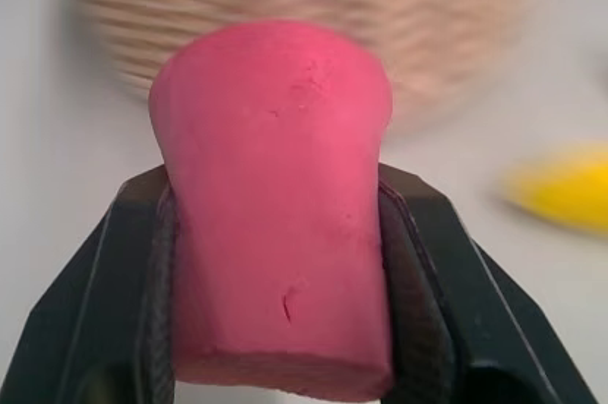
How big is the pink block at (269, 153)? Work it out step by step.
Actual size ≈ 5.5 cm
Endpoints: (269, 22), (271, 387)
Size in the image = √((271 - 269)² + (387 - 22)²) = 365 px
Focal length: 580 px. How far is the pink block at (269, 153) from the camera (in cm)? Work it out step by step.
Depth = focal length × actual size / size in the image = 580 × 5.5 / 365 = 8.7 cm
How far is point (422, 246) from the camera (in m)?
0.068
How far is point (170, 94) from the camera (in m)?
0.095
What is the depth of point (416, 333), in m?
0.064
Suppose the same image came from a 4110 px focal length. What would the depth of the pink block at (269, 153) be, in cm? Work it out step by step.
Depth = focal length × actual size / size in the image = 4110 × 5.5 / 365 = 61.9 cm
